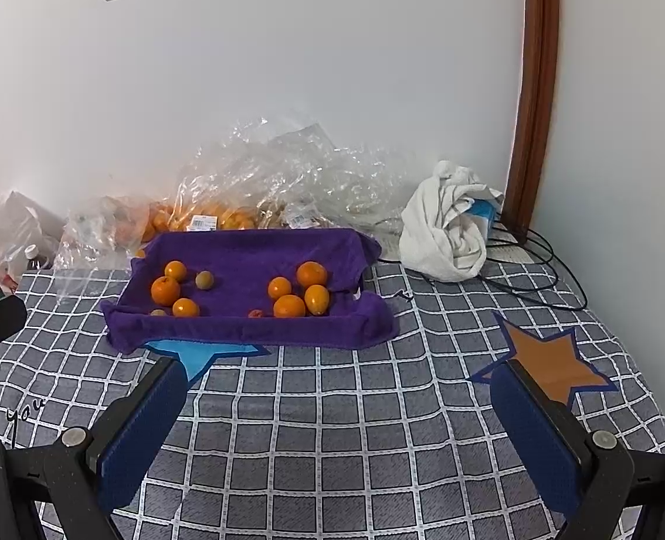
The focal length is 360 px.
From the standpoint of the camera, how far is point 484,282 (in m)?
0.52

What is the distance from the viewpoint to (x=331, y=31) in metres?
0.54

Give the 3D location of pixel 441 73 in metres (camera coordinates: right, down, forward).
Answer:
(0.206, -0.372, 0.591)

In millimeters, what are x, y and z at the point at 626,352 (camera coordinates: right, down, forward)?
(419, 123, 381)

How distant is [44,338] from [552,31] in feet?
3.31

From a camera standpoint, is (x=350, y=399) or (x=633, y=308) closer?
(x=350, y=399)

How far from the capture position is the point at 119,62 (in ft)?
1.71

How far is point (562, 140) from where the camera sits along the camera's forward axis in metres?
0.56

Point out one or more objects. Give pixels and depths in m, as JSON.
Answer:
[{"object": "small green-brown fruit", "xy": [204, 279], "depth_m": 0.490}, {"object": "purple towel", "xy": [250, 252], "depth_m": 0.571}, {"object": "crumpled white cloth", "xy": [447, 225], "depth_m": 0.528}]

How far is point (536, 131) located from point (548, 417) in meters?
0.72

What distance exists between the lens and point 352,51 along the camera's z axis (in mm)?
564

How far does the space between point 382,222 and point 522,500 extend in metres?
0.50

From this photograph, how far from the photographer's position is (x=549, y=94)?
554 millimetres

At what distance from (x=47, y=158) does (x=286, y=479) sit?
0.81m

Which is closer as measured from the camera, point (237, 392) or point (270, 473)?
point (270, 473)

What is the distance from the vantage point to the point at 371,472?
0.29 meters

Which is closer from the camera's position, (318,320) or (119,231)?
(318,320)

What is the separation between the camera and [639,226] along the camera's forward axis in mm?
386
